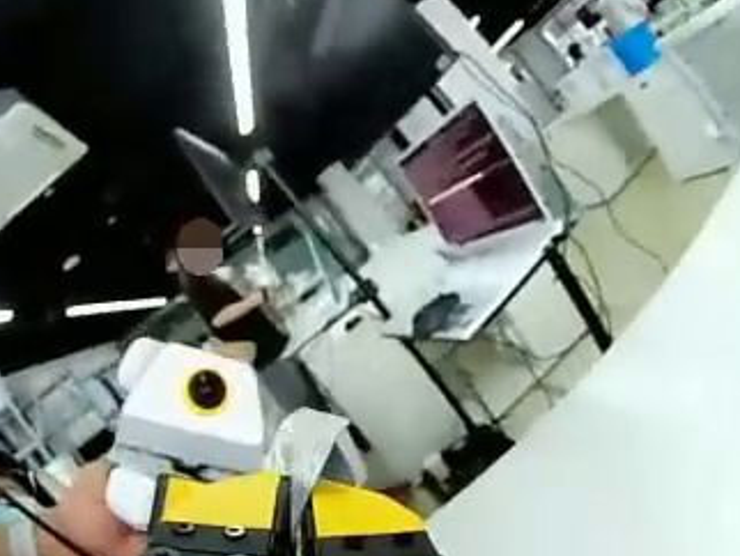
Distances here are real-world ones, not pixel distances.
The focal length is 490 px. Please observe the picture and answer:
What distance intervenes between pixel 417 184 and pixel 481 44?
4147mm

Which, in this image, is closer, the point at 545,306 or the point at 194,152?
the point at 194,152

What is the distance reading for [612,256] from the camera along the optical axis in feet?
8.682

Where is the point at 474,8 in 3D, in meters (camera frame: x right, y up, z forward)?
(1.292, 2.993, 4.816)

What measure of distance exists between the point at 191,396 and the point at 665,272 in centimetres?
234.9

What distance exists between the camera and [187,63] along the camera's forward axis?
9.602 ft

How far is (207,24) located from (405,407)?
2582 millimetres

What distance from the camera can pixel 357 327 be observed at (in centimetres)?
181.7

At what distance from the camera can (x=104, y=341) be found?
4.946 meters

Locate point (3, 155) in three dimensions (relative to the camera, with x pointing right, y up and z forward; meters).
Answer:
(-1.823, 0.616, 1.881)

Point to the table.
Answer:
(695, 529)

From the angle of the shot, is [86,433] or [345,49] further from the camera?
[86,433]

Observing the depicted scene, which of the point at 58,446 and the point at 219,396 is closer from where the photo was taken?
the point at 219,396

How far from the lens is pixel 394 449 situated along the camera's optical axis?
186.6 cm

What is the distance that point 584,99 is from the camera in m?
3.039

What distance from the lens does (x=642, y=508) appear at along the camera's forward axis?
1.086 feet

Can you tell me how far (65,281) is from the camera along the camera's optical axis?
164.77 inches

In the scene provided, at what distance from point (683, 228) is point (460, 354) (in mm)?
1472
